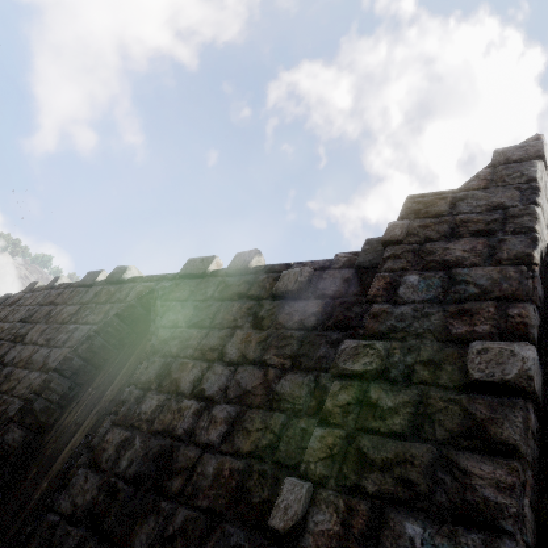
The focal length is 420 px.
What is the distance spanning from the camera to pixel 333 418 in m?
3.00

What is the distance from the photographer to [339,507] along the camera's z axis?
257 centimetres

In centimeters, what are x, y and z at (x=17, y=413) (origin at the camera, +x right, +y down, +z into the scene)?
(-338, 181, 608)

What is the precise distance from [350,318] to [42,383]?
466cm

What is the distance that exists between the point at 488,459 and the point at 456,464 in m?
0.17

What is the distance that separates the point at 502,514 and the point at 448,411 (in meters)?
0.57

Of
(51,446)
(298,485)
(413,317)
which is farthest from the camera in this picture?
(51,446)

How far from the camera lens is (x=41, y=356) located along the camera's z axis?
699cm

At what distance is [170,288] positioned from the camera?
6.30 metres

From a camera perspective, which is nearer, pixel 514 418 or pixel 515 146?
pixel 514 418

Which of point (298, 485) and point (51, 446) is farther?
point (51, 446)

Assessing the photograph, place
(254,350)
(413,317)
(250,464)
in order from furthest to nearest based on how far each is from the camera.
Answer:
(254,350) > (250,464) > (413,317)

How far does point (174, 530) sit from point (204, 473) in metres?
0.41

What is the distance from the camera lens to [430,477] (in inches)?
95.2

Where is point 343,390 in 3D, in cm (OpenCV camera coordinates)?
(50, 82, 311)

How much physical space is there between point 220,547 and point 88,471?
196cm

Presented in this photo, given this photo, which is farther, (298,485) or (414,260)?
(414,260)

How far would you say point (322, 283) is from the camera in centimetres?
463

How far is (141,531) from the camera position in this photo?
3.65m

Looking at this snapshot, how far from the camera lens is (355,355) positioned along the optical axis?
324cm

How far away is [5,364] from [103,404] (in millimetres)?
2833

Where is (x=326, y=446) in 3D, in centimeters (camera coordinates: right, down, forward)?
(35, 110, 288)

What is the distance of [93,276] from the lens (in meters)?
8.03
